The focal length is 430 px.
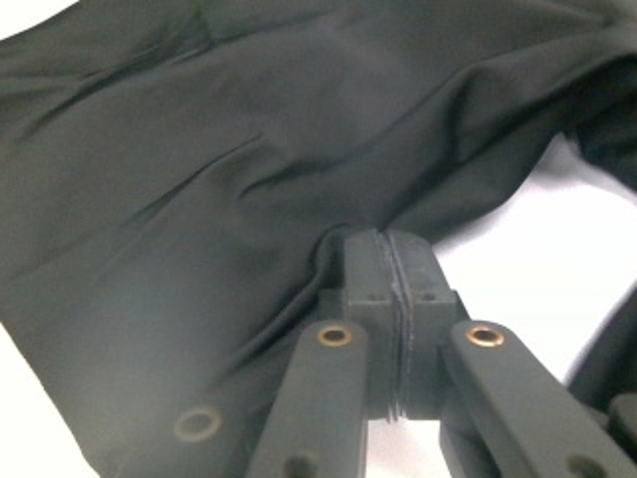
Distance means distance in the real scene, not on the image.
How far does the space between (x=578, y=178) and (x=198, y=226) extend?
0.339ft

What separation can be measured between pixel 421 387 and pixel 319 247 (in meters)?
0.04

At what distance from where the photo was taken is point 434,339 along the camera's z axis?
0.07 meters

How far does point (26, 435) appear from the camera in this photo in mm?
100

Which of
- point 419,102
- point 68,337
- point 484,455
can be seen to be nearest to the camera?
point 484,455

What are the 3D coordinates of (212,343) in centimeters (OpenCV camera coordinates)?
(-2.3, 2.3, 9.5)

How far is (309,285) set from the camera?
0.10 meters

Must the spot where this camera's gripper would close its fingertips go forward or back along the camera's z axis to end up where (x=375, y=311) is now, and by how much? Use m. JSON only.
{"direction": "back", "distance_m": 0.038}

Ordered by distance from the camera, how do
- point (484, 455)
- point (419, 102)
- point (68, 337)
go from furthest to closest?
1. point (419, 102)
2. point (68, 337)
3. point (484, 455)

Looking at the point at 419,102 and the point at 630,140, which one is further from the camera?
the point at 419,102

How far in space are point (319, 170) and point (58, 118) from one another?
9.3 centimetres

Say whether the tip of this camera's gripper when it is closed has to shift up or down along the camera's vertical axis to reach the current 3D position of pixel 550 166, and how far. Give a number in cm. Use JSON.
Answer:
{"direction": "up", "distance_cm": 2.6}

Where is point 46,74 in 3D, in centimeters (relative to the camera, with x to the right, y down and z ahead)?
(-10.1, -6.1, 16.6)

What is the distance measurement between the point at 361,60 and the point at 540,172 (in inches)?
2.87

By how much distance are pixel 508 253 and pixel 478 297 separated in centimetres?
1.6

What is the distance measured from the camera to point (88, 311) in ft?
0.34

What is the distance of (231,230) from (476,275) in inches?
2.56

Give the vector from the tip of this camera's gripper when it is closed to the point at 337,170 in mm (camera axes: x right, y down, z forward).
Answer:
(-10, -25, 9)

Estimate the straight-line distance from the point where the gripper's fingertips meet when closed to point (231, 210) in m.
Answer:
0.04

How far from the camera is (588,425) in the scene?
49mm

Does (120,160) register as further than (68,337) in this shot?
Yes

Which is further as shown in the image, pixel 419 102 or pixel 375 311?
pixel 419 102

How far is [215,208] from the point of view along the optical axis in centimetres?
11.5

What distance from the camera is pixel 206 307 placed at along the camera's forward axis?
99 mm

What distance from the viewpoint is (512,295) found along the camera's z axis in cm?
11.5

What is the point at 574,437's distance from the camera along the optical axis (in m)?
0.05

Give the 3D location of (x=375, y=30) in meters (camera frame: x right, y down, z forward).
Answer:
(0.022, -0.080, 0.165)
